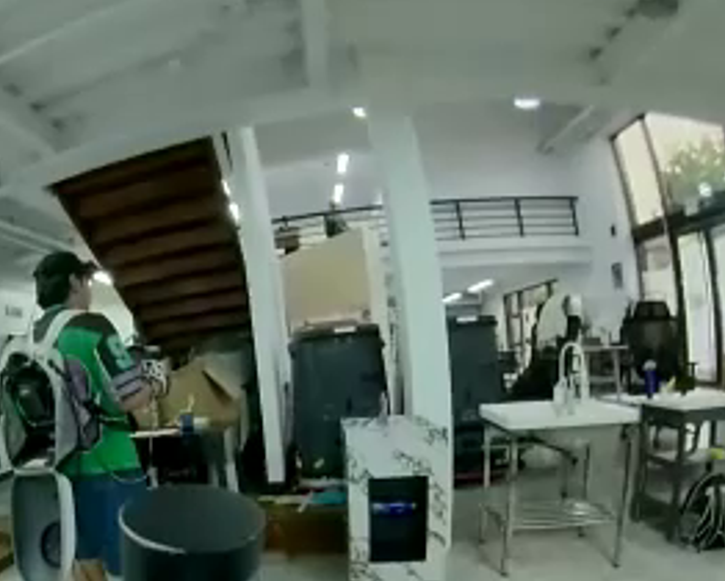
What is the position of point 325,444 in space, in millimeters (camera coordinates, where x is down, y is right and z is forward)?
(926, -190, 2501)

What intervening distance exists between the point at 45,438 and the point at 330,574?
1635 mm

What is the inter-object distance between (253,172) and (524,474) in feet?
9.095

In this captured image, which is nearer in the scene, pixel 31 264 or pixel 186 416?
pixel 186 416

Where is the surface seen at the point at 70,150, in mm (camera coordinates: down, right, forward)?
(-1011, -1682, 2260)

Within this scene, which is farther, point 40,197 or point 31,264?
point 31,264

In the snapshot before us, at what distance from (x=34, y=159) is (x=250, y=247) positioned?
168.1 cm

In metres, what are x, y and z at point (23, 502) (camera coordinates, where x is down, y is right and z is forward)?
(0.676, -1.120, 0.959)

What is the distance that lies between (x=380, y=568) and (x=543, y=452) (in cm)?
183.0

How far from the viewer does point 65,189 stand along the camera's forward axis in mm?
2702

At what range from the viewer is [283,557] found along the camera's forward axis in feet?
6.762

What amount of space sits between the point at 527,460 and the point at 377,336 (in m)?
1.487

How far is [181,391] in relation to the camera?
2148 mm

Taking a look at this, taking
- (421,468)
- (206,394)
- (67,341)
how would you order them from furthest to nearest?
(206,394) → (421,468) → (67,341)

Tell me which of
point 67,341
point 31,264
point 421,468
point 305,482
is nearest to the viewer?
point 67,341

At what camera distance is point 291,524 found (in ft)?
6.998

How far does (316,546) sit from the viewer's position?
214.0 cm

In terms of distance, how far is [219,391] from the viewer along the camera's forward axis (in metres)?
2.212

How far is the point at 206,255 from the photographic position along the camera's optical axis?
3639 millimetres

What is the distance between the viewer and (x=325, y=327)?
2712 mm

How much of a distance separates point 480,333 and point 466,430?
0.602 m

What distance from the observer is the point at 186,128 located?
251.7 cm

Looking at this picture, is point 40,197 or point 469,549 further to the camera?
point 40,197
